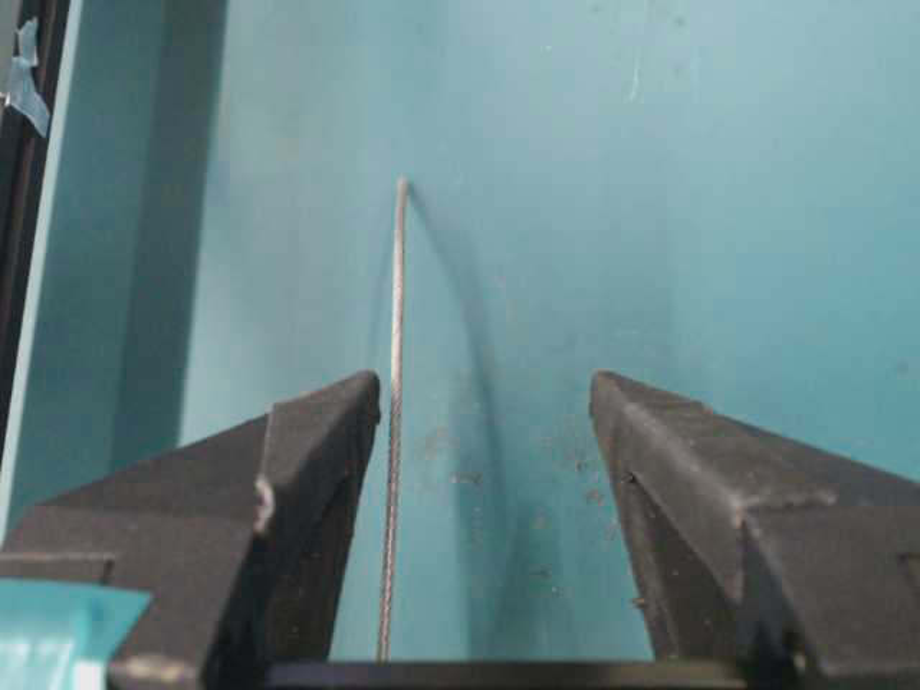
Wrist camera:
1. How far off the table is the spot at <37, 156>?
21 millimeters
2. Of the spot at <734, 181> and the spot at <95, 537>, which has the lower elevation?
the spot at <734, 181>
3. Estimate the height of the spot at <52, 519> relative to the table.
123 millimeters
